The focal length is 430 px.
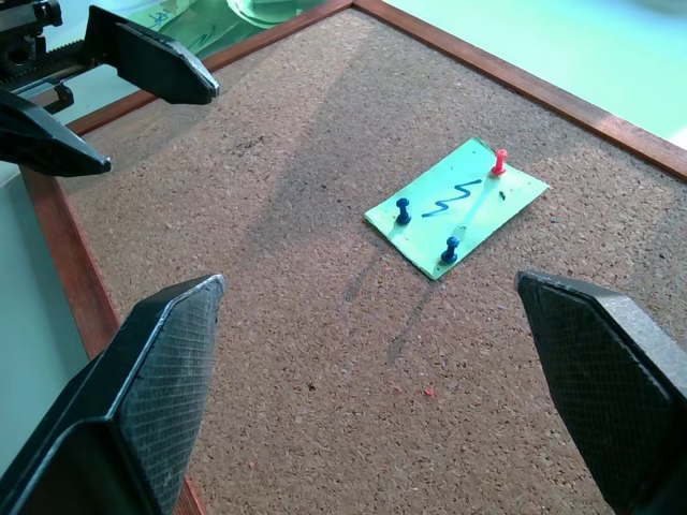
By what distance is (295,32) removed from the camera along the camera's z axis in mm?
338

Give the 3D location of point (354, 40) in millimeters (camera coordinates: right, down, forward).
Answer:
(13, -167, 321)

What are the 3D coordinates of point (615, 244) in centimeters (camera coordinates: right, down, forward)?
(12.9, -0.6, 19.4)

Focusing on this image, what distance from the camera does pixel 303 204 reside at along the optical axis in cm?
23.2

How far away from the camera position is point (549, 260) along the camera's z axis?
0.194 m

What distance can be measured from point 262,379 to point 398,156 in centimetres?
14.5

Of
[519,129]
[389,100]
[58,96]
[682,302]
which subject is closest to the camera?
[682,302]

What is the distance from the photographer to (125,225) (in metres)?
0.238

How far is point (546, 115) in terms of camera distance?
249 millimetres

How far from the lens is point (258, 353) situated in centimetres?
18.5

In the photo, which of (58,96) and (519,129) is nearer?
(58,96)

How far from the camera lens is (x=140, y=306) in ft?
0.247

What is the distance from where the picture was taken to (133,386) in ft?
0.200

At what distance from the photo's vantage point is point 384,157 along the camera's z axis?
24.6 cm

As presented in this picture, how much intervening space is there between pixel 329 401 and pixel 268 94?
218 millimetres

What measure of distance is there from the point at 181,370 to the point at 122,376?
14 millimetres

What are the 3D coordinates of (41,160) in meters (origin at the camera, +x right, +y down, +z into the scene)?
(-0.114, -0.037, 0.159)

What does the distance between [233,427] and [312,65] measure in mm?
253

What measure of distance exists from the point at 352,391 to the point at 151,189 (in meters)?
0.172

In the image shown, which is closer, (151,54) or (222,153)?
(151,54)

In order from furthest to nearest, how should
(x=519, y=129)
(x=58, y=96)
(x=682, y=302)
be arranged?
(x=519, y=129) → (x=58, y=96) → (x=682, y=302)
